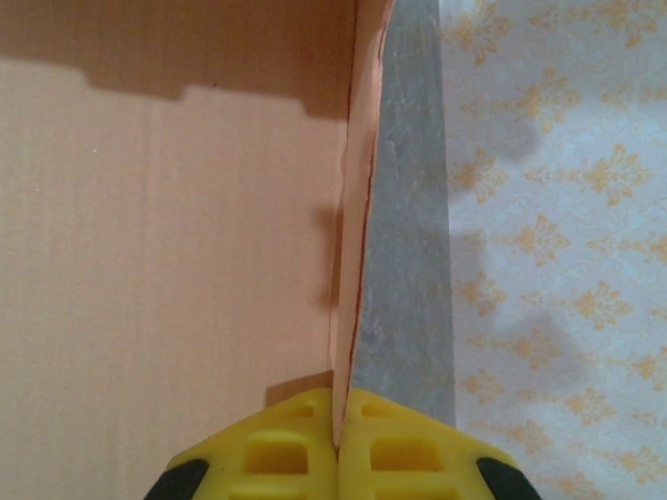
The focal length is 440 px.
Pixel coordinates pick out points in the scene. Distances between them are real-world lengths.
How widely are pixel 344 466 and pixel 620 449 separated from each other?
2.010ft

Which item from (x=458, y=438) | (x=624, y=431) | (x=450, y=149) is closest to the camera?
(x=458, y=438)

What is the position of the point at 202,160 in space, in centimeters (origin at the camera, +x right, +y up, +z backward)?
(-2.8, 2.0, -9.5)

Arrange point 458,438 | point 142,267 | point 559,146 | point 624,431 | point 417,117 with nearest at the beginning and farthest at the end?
point 458,438 < point 142,267 < point 417,117 < point 559,146 < point 624,431

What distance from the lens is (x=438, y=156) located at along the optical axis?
17.27 inches

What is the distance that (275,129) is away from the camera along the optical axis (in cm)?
10.2

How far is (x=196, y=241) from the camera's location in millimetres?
95

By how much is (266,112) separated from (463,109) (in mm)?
384

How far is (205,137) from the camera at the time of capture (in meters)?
0.095

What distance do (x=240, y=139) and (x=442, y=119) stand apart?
0.388 m

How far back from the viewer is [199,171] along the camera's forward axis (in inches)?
3.73

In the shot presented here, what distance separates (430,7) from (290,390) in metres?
0.389

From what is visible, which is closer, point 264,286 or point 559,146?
point 264,286

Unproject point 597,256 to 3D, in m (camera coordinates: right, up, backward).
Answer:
(0.271, -0.006, -0.440)

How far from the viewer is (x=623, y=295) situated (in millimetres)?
444

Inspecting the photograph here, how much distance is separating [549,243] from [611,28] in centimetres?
20.5

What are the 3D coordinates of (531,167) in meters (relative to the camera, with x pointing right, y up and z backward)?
(0.200, 0.083, -0.432)

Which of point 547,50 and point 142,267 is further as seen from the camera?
point 547,50

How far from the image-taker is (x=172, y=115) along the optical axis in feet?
0.300

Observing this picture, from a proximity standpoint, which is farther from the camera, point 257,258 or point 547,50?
point 547,50

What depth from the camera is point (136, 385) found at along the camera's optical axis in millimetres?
91

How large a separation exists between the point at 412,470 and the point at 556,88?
41.8cm

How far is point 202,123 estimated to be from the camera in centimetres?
9.4
